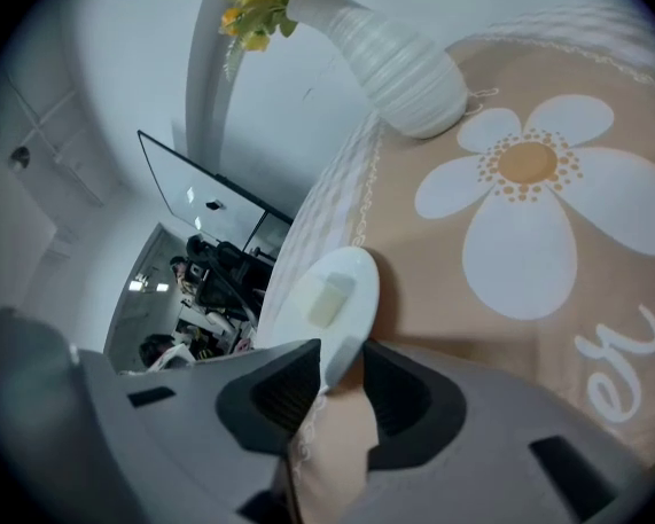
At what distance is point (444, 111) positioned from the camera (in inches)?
4.71

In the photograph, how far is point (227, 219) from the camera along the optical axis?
1.186 m

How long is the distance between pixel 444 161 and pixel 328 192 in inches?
12.09

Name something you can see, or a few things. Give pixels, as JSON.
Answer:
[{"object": "plate", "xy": [357, 312]}]

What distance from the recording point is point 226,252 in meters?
1.220

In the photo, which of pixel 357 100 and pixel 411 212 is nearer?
pixel 411 212

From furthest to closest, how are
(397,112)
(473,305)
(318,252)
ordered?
(318,252)
(397,112)
(473,305)

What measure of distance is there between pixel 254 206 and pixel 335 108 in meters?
0.659

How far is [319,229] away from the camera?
0.309 metres

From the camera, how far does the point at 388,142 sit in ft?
0.731

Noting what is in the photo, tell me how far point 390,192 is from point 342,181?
0.664 feet

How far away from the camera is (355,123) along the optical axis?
24.46 inches

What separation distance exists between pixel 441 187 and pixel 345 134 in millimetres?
797

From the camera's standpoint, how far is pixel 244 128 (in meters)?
0.787

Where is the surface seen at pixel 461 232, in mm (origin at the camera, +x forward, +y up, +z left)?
(75, 16, -71)

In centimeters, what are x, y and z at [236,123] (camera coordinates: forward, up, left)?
(75.9, 77.7, 52.6)

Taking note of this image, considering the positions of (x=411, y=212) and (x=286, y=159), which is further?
(x=286, y=159)

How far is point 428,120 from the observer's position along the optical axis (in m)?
0.136
